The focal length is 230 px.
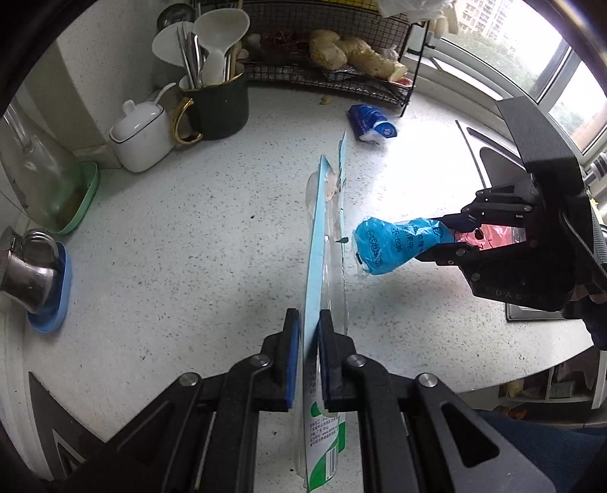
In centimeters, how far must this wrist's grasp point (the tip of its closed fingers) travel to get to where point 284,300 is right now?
9.0

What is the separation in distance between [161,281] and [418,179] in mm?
349

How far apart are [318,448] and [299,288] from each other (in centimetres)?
15.2

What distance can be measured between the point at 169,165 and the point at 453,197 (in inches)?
16.13

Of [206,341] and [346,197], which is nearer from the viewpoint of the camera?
[206,341]

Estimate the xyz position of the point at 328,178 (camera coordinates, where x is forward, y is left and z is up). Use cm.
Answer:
(17.3, -1.7, 5.9)

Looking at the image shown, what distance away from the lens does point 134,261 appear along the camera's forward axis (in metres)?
0.22

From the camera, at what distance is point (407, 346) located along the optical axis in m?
0.21

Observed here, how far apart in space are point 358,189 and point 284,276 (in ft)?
0.46

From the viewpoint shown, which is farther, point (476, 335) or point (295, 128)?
point (295, 128)

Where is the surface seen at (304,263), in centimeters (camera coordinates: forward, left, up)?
(23.2, 0.2, -0.9)

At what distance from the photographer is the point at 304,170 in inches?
10.85

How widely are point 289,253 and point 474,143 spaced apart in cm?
45.7

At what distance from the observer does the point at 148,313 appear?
199 mm

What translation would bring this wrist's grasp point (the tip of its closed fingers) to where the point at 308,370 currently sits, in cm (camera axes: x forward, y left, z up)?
(-3.4, -0.1, -1.8)

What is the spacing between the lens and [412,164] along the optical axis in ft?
0.99

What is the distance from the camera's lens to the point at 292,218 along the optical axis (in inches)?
9.83

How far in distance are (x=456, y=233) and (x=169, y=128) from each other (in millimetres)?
355

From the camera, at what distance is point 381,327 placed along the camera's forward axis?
0.21 meters

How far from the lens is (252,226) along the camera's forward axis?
0.24 meters

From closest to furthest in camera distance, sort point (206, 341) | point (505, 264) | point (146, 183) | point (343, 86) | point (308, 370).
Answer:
point (308, 370) < point (505, 264) < point (206, 341) < point (146, 183) < point (343, 86)

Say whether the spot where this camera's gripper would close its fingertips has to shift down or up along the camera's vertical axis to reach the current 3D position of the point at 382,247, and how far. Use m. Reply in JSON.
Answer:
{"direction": "up", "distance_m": 0.040}

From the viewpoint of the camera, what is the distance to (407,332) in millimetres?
214

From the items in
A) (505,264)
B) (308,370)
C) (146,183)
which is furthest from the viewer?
(146,183)

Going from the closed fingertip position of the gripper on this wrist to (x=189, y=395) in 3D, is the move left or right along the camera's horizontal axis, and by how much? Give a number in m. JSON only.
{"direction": "left", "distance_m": 0.037}

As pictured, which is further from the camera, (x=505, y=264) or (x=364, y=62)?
(x=364, y=62)

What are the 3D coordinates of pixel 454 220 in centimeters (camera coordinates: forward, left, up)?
(18.0, -13.5, 3.1)
